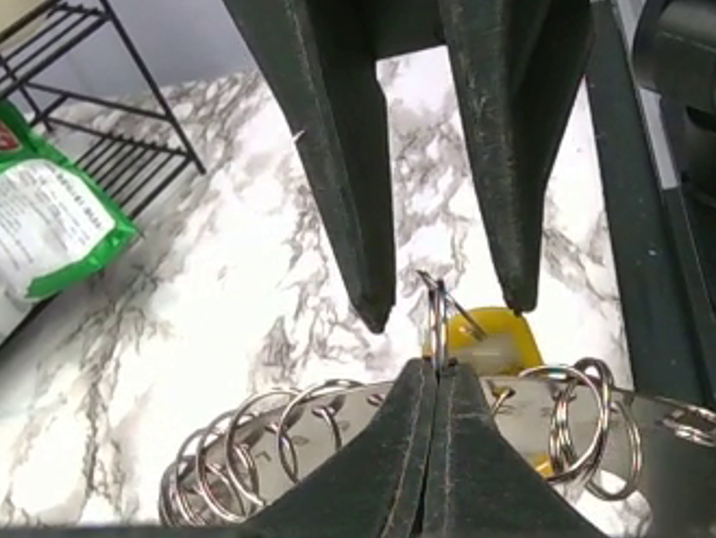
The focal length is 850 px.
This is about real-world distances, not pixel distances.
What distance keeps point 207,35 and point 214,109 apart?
9.7 centimetres

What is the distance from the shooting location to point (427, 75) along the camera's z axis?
68.3cm

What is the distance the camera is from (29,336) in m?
0.603

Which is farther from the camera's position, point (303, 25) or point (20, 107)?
point (20, 107)

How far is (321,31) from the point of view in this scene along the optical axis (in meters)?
0.157

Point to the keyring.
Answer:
[690,449]

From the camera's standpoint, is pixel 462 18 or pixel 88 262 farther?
pixel 88 262

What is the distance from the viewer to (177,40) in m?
0.802

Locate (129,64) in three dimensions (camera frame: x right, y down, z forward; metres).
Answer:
(-0.209, -0.190, 0.827)

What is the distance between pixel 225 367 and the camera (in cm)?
52.7

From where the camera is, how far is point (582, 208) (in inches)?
20.76

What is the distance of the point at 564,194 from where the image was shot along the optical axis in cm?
54.1

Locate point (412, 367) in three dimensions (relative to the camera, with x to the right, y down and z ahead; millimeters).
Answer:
(9, 16, 143)

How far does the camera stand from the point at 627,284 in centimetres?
48.0

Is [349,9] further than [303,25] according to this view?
Yes

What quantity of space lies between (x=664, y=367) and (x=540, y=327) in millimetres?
73

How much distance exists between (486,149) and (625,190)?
41.2 centimetres

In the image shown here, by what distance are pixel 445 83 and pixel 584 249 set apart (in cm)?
22.1
